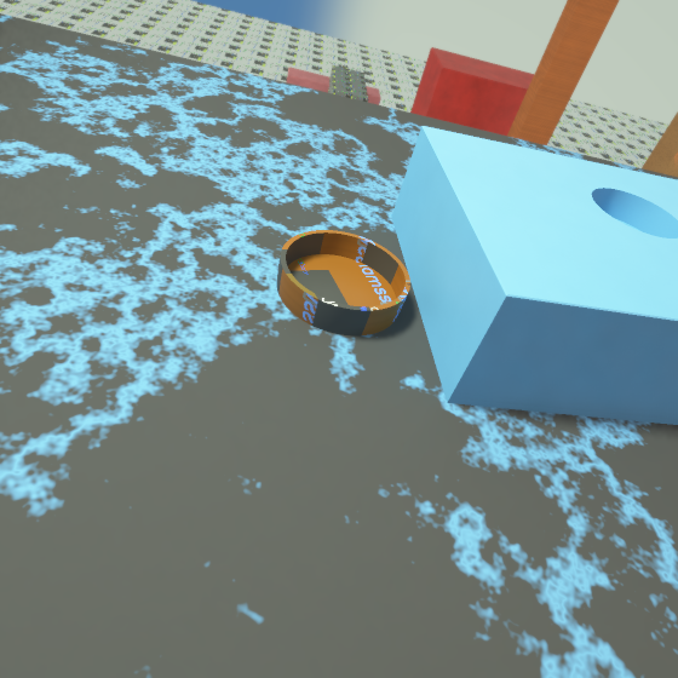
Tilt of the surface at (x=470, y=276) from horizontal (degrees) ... 90°
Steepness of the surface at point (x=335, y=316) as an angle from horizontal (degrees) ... 88°
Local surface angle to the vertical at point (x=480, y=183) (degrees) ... 90°
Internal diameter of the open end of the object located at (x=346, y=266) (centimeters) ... 6 centimeters
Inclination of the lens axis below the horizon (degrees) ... 40°
